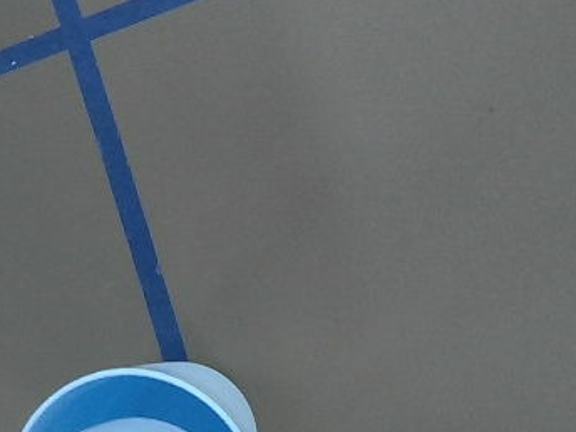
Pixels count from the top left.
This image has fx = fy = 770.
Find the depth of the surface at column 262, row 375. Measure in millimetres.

301

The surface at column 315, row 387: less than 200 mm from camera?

no

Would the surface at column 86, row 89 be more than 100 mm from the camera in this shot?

yes

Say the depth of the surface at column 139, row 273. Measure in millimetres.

304

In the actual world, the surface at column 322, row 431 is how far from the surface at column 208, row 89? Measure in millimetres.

140

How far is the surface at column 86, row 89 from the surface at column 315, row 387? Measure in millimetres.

150

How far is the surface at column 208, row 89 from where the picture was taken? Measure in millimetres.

305

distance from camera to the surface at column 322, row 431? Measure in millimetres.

300

